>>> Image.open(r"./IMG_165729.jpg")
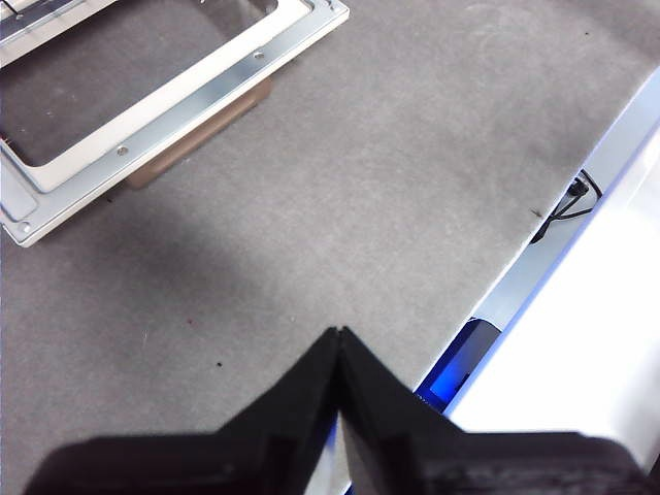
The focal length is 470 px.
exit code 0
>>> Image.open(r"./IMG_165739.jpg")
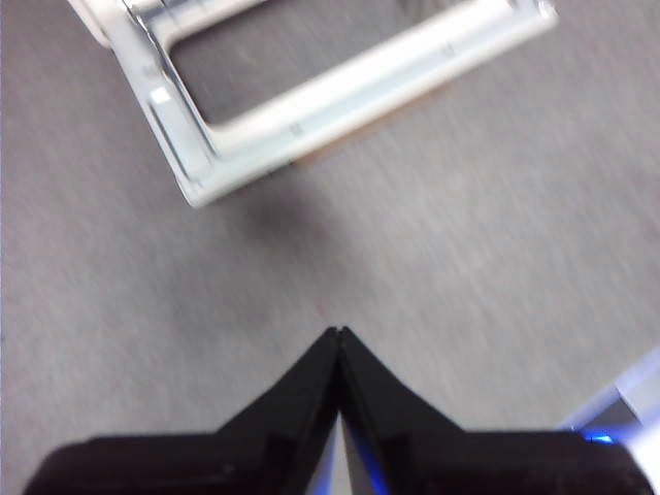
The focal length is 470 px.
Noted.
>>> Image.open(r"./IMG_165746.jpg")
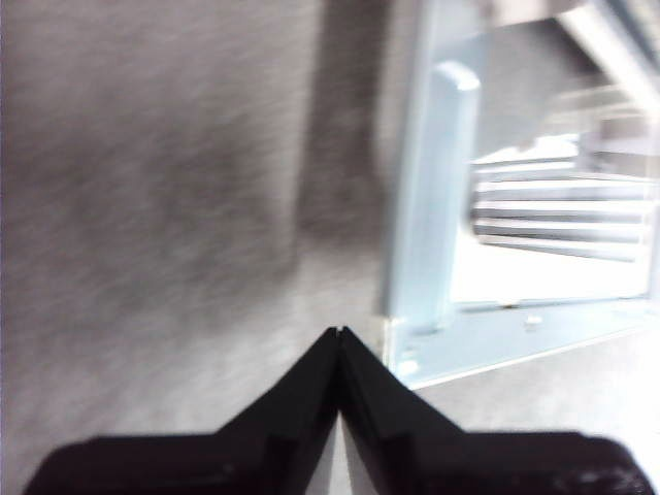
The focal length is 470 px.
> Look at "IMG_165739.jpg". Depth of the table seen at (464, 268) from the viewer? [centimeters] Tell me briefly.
Around 33.4 cm.
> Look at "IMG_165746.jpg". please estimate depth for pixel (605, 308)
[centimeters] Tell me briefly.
Close to 23.4 cm.
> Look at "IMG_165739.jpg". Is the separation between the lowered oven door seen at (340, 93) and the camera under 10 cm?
No
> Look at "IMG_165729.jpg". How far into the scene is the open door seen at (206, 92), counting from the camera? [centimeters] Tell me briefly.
Estimated at 33.6 cm.
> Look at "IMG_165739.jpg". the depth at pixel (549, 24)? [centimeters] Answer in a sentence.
It's about 39.3 cm away.
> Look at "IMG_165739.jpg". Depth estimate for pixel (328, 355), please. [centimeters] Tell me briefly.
11.0 cm.
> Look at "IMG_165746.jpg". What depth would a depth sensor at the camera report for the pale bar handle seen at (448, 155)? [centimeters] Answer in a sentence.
The pale bar handle seen at (448, 155) sits about 13.9 cm away.
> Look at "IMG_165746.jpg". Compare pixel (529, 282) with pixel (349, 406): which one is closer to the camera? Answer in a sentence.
Pixel (349, 406) is nearer.
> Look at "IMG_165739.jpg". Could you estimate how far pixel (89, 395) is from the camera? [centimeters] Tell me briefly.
Depth: 31.9 cm.
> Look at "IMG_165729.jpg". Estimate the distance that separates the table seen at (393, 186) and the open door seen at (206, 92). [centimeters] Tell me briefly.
About 15.7 cm.
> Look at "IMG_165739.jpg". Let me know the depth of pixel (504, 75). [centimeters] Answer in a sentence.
Its depth is about 38.0 cm.
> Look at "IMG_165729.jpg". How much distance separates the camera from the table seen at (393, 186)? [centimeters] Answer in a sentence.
Its depth is about 37.6 cm.
